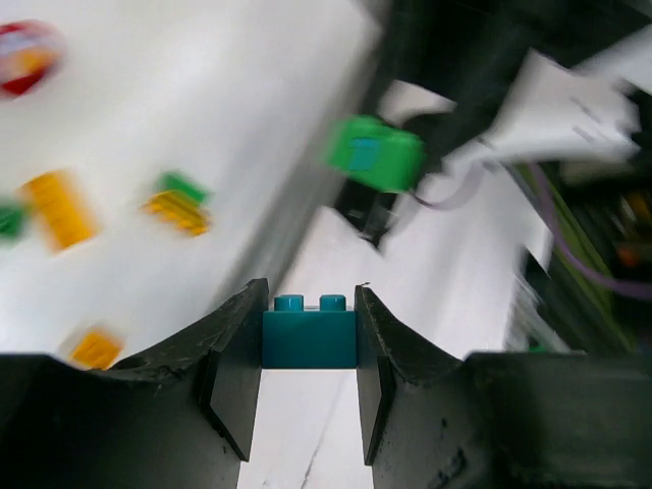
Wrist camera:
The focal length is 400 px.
gripper opening for the green brick seen at (381, 157)	1.0 inches
the green brick seen at (381, 157) depth estimate	6.3 inches
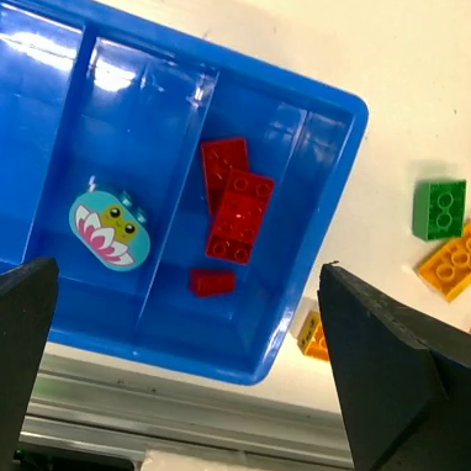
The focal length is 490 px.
gripper opening for the red block seen at (247, 191)	1.2 inches
the red block seen at (247, 191) depth estimate	13.0 inches
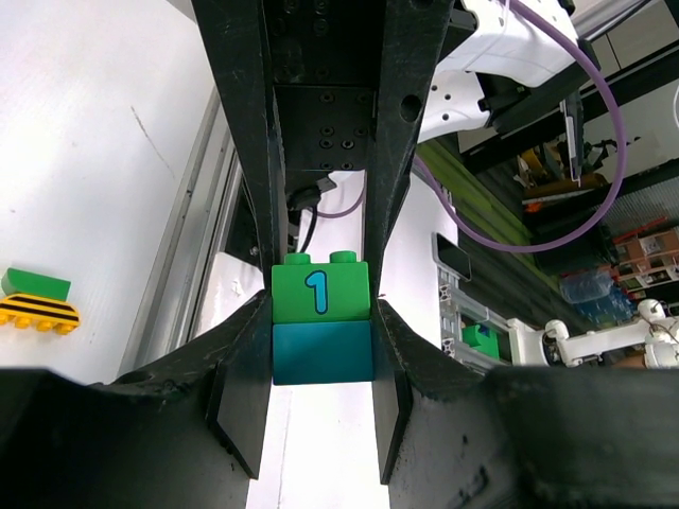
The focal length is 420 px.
gripper opening for the green block seen at (312, 292)	0.7 inches
the green block seen at (312, 292) depth estimate	5.4 inches
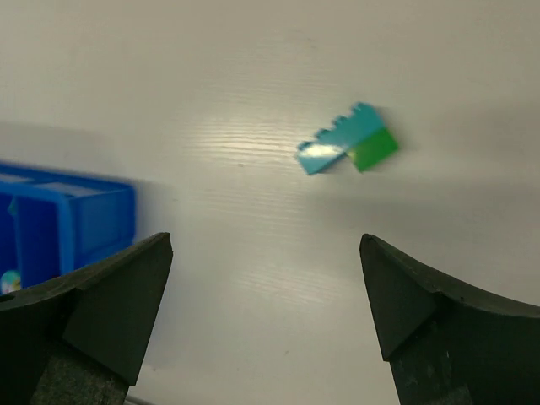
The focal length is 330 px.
the green brick depth estimate	9.0 inches
